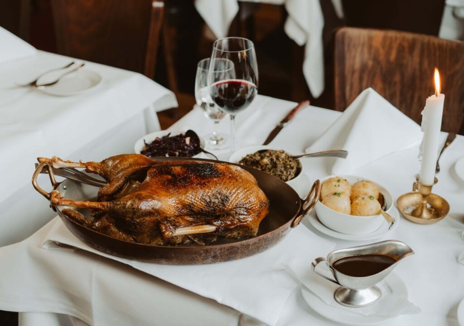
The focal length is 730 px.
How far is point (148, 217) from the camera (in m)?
1.10
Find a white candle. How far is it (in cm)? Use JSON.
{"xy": [431, 133], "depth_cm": 118.1}
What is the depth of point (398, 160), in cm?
146.3
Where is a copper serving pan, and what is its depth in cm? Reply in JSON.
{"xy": [192, 255], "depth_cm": 109.1}
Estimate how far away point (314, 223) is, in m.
1.22
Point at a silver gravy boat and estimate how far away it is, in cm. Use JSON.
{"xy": [364, 284], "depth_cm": 104.5}
